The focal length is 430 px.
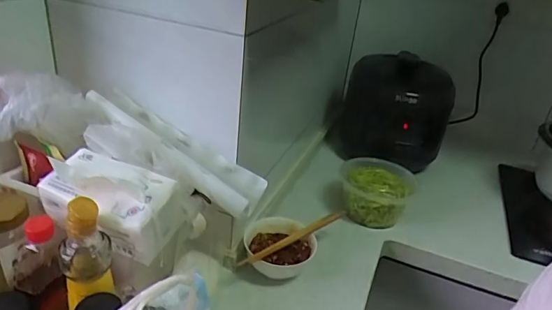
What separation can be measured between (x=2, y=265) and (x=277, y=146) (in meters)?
0.846

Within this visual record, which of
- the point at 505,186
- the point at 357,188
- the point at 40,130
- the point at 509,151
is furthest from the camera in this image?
the point at 509,151

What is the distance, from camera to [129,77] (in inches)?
28.98

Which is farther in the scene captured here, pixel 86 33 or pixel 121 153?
pixel 86 33

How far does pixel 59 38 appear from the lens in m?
0.682

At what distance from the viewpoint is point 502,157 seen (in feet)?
4.105

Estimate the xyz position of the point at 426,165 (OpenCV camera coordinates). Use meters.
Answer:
(0.405, 0.027, 1.162)

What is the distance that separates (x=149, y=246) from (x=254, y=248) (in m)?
0.258

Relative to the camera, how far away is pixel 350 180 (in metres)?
0.941

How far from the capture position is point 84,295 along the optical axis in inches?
20.72

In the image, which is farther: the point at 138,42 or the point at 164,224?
the point at 138,42

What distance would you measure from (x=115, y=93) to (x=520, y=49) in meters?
1.029

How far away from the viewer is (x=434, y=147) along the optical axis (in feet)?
3.757

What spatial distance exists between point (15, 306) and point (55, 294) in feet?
0.175

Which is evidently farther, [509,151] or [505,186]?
[509,151]

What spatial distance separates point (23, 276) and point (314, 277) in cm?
44.8

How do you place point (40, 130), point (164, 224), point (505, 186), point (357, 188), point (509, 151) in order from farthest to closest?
1. point (509, 151)
2. point (505, 186)
3. point (357, 188)
4. point (40, 130)
5. point (164, 224)

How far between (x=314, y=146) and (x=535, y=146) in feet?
2.182

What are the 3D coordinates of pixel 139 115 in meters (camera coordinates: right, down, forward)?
(-0.219, -0.063, 0.695)

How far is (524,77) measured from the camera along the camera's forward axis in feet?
3.900

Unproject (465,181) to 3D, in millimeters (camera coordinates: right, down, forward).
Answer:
(541, 75, 1237)

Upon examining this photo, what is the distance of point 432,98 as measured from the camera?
3.521ft

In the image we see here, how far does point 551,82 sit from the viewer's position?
1.184 m
